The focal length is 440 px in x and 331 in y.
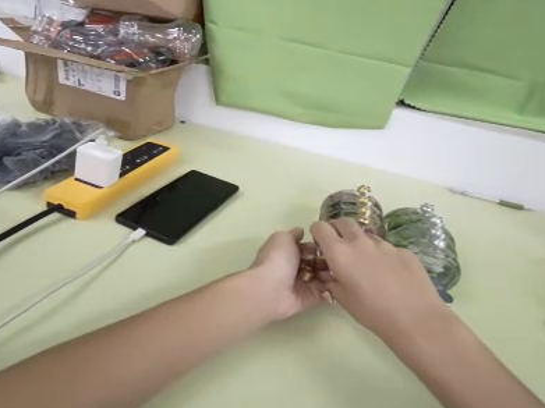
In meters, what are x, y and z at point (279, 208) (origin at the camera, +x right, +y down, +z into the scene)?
(0.006, 0.002, 0.564)

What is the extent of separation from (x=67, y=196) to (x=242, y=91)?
362mm

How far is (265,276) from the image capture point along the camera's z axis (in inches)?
14.89

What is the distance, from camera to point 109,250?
44.0 cm

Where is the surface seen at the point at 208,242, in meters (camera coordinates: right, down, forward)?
(-0.070, 0.049, 0.478)

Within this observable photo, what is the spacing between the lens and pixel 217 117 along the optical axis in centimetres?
72.3

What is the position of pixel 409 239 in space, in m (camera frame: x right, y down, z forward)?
(0.144, 0.044, 0.512)

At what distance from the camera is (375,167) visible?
0.746m

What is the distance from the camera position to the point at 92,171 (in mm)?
461

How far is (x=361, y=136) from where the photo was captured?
72.9 centimetres

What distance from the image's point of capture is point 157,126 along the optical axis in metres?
0.655

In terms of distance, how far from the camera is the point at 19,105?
2.080 ft

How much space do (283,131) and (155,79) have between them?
0.246 meters

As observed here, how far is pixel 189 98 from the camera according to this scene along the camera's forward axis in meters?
0.716
